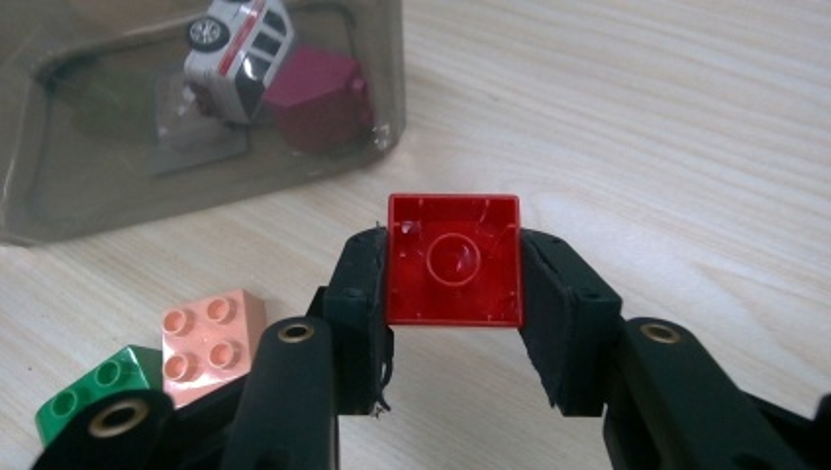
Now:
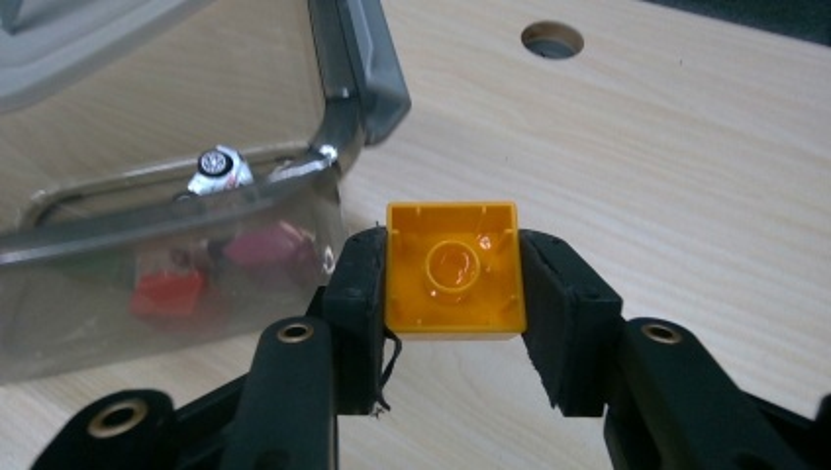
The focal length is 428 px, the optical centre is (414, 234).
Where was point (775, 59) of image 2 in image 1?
out of view
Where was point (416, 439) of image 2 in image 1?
hidden
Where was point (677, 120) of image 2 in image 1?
out of view
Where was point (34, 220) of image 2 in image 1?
[43, 83]
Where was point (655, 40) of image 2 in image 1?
out of view
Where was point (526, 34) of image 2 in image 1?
out of view
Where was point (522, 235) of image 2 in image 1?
on the gripper
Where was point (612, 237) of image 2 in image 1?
[723, 74]
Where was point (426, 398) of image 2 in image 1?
hidden
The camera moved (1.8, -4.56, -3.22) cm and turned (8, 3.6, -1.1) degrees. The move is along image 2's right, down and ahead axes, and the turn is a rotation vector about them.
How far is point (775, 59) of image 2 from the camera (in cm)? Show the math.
Same point in image 1: out of view, so can't triangulate
Depth ≈ 32.2 cm
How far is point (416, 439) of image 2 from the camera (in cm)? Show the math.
Same point in image 1: hidden, so can't triangulate
Depth ≈ 19.6 cm
